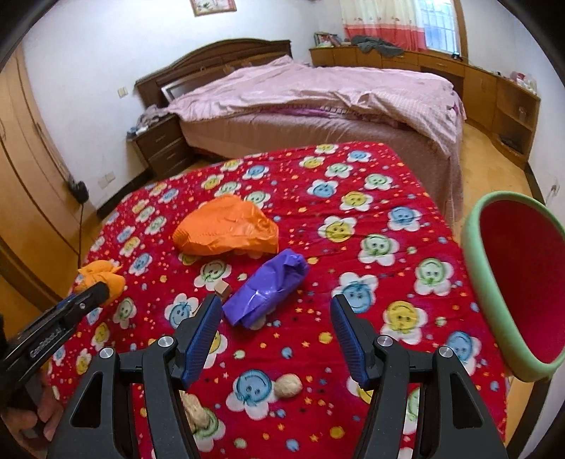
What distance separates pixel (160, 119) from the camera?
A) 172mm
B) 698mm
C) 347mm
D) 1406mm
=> D
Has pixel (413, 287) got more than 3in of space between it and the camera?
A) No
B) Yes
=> B
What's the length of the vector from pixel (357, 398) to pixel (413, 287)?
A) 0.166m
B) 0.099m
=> B
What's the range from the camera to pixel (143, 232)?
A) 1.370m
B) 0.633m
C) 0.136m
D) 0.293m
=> D
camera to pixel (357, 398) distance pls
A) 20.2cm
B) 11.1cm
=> B
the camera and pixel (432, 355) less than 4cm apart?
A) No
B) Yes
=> A
